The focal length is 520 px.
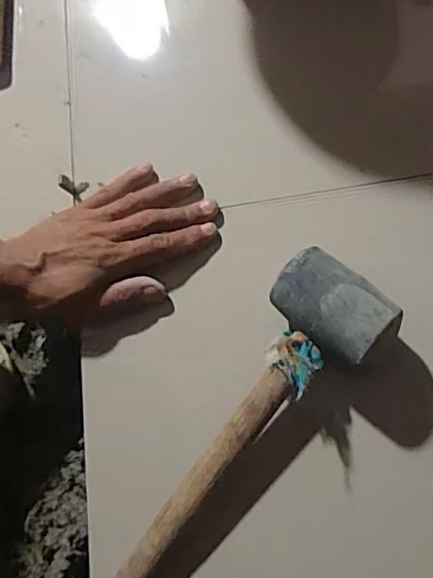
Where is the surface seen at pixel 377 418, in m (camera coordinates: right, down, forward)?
(0.132, 0.103, 0.395)

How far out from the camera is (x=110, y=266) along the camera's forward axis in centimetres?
44.4

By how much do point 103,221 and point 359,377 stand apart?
0.249 metres

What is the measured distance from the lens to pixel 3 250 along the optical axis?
1.478 feet

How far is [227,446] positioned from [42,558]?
199 millimetres

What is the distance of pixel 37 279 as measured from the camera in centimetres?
44.2

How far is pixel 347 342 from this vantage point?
36.0 centimetres

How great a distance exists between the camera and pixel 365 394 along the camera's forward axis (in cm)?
40.1

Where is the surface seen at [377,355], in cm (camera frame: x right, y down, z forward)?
(13.3, 5.3, 39.8)

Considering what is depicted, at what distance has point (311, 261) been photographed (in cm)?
38.1

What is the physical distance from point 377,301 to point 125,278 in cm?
21.0

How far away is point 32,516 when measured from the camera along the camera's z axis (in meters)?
0.483

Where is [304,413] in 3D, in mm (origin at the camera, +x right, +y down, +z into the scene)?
(76, 101, 414)

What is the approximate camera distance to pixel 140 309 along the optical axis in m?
0.458

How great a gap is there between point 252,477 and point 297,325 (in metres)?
0.129

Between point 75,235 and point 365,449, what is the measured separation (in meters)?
0.292

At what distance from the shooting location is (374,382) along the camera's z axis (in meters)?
0.399
